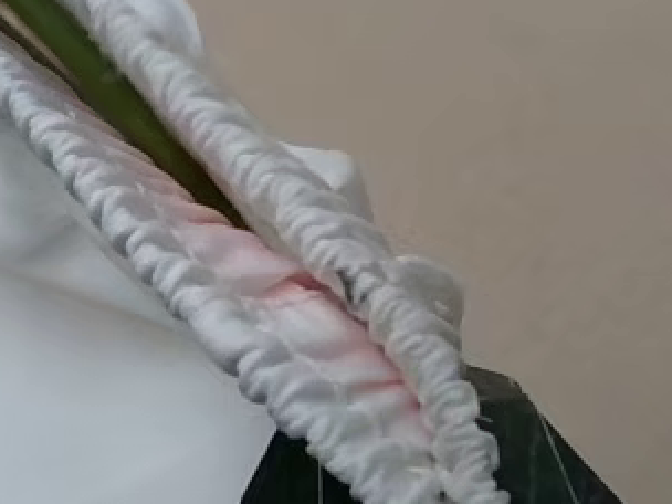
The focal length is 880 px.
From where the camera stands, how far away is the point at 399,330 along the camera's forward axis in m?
0.067

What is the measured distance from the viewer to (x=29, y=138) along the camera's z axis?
77 millimetres

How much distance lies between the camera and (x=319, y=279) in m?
0.071

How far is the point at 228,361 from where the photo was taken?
6.6cm

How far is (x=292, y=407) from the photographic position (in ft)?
0.210

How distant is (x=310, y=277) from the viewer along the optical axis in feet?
0.235

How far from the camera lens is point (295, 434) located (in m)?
0.064

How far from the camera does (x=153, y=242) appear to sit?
0.069 m

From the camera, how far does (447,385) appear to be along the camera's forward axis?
0.066 m
